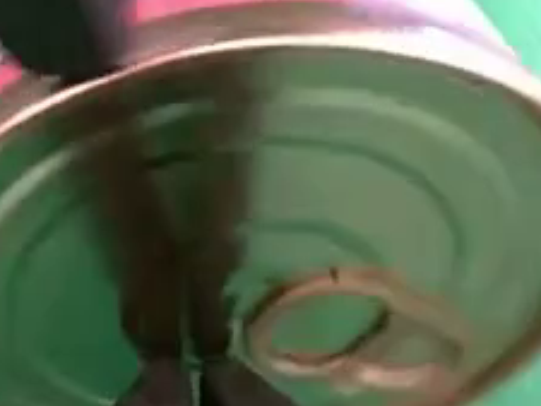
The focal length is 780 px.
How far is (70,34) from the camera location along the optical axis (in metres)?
0.06

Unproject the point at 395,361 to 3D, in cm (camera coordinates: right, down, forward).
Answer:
(1.6, 2.1, 10.8)

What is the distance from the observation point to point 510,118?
83mm

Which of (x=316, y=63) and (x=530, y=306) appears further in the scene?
(x=530, y=306)

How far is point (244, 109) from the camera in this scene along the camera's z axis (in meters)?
0.07

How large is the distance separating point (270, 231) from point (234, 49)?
0.081 feet

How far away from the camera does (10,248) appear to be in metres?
0.08

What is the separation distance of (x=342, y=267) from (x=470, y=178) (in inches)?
0.67

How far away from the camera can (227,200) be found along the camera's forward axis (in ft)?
0.27

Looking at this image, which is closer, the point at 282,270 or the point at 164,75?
the point at 164,75

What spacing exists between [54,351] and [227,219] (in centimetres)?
2.9

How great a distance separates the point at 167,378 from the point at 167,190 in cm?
2.6

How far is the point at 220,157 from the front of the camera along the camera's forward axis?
0.08 meters

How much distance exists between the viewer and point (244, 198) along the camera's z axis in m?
0.08

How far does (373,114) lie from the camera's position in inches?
3.10

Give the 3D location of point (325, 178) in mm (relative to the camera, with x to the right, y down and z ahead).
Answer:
(5, -2, 84)

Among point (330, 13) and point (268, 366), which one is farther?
point (268, 366)

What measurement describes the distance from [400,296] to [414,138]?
24 mm

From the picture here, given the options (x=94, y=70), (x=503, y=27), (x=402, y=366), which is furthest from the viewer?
(x=503, y=27)

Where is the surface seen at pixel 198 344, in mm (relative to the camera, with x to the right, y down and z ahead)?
(-9, 18, 99)

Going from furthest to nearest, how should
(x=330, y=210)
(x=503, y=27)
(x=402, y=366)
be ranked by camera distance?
(x=503, y=27)
(x=402, y=366)
(x=330, y=210)

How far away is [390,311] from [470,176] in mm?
21

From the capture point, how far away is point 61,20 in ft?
0.20
